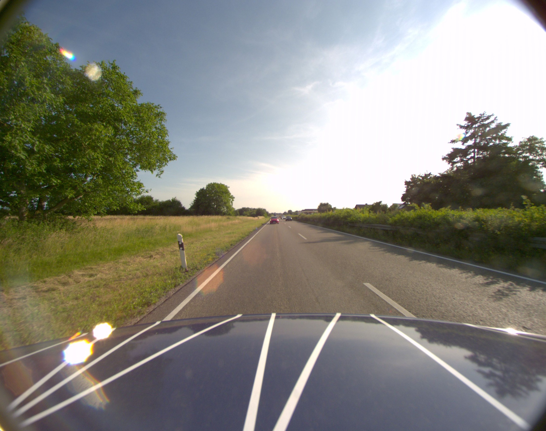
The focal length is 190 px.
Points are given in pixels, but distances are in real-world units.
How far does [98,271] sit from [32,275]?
1381 mm

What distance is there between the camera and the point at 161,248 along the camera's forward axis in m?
10.6

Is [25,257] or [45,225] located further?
[45,225]

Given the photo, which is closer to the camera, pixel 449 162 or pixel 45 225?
pixel 45 225

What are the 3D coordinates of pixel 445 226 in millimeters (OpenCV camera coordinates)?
(6596, 326, 7369)

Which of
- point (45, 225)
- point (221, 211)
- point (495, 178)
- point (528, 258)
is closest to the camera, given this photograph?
point (528, 258)

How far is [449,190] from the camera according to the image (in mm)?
31691

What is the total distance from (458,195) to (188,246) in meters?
33.8

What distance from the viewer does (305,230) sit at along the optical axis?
766 inches

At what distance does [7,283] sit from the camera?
487 centimetres

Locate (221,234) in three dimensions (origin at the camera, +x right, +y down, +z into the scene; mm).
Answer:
(-5079, 1656, 18549)

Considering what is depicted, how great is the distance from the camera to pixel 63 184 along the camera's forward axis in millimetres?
9796

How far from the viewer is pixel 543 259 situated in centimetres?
473

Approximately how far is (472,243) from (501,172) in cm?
2823

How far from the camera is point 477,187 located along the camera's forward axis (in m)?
24.2

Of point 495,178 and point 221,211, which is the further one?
point 221,211

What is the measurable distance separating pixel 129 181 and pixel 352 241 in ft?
46.1

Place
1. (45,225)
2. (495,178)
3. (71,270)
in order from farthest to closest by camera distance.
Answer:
(495,178)
(45,225)
(71,270)

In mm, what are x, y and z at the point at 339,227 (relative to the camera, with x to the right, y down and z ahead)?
(6967, 1087, 20388)

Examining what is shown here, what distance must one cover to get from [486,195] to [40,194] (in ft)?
134

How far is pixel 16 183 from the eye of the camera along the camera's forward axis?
8.13m

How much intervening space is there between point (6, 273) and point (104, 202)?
28.0 ft

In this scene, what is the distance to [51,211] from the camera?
10428mm
